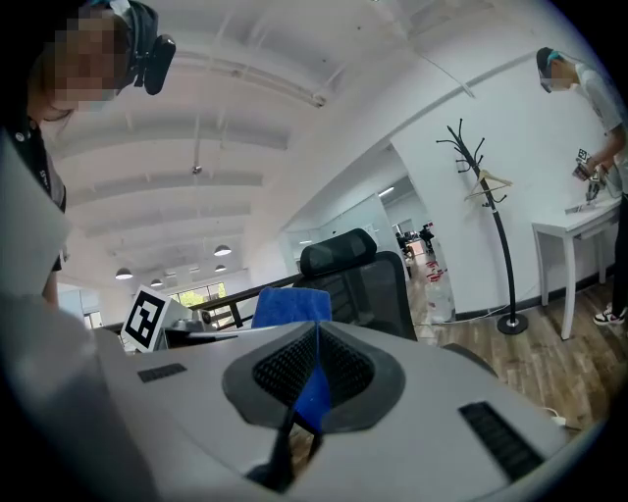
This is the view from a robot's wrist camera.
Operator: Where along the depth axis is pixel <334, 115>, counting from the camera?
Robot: 174.9 cm
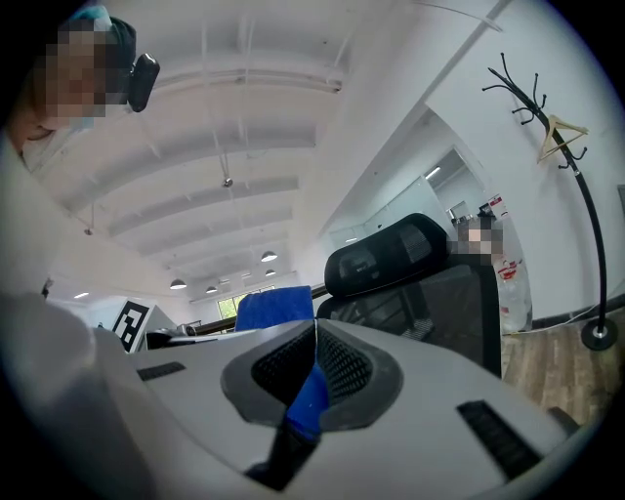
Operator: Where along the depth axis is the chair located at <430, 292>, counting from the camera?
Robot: 31.8 cm
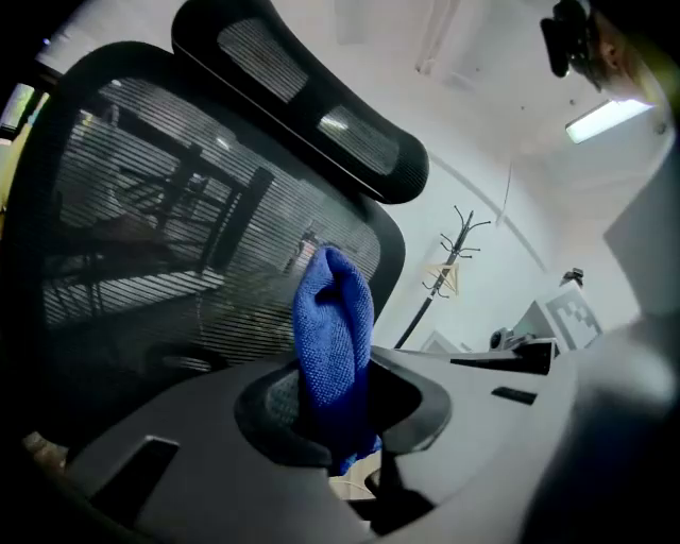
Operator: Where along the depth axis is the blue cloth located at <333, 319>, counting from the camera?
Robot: 8.2 cm
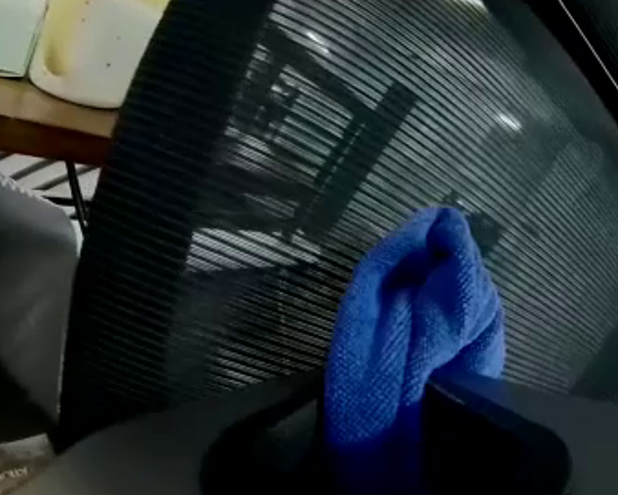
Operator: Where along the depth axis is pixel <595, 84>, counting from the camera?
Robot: 11.6 cm
